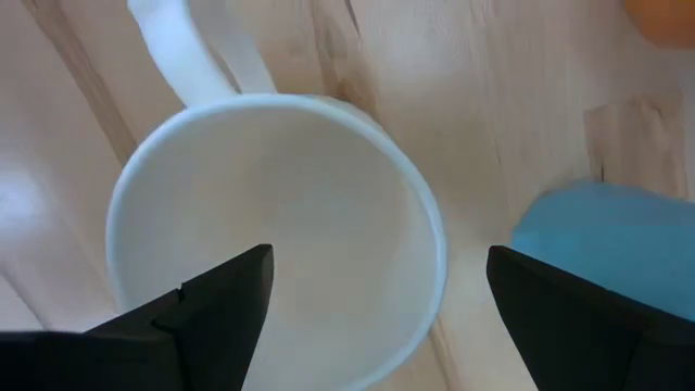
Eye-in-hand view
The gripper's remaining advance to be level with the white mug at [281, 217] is 0.09 m.
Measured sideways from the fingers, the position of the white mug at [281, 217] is 0.05 m to the left.
